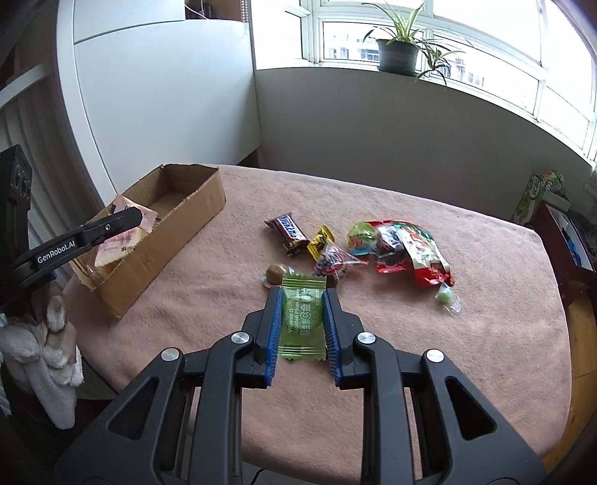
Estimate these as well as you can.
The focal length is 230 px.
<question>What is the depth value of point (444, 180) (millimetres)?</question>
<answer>695 mm</answer>
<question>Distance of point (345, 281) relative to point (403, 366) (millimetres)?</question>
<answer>186 mm</answer>
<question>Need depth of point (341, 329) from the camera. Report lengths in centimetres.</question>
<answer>8.0 cm</answer>
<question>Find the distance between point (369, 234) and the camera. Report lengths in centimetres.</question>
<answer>27.1 cm</answer>
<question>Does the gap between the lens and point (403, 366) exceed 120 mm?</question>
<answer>No</answer>
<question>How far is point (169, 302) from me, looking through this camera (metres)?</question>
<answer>0.228 m</answer>
